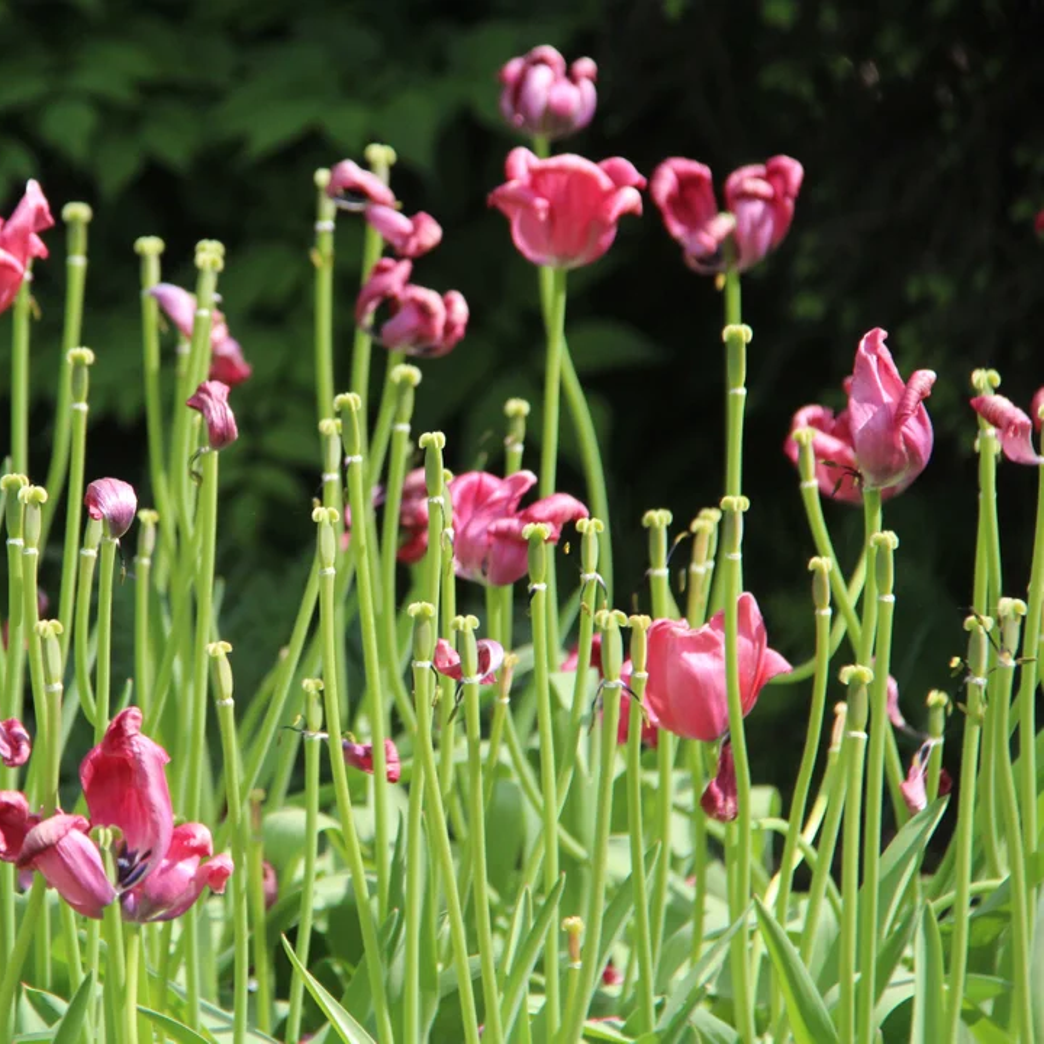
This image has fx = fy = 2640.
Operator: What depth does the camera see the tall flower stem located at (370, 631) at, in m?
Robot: Around 1.170 meters
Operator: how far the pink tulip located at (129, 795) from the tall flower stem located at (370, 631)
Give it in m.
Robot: Around 0.147 meters
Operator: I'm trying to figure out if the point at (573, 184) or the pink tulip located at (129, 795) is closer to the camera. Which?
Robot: The pink tulip located at (129, 795)
